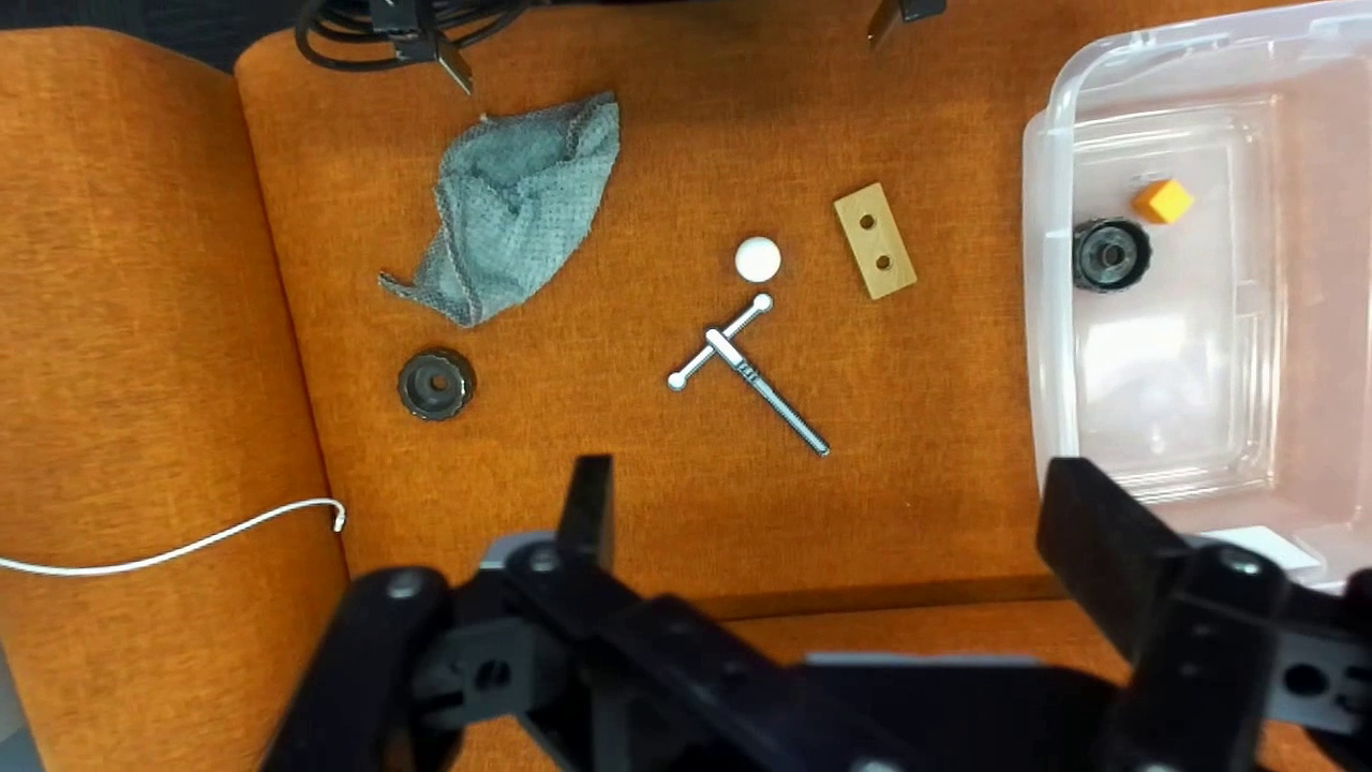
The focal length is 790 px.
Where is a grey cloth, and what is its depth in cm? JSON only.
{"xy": [524, 205], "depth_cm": 63.2}
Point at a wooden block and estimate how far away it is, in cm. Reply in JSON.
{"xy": [876, 240], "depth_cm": 65.3}
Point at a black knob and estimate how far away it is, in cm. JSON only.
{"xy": [1112, 253], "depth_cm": 63.2}
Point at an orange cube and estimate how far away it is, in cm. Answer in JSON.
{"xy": [1163, 202], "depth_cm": 61.9}
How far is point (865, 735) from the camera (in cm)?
7.4
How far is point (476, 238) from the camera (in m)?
0.631
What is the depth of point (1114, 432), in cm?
68.3
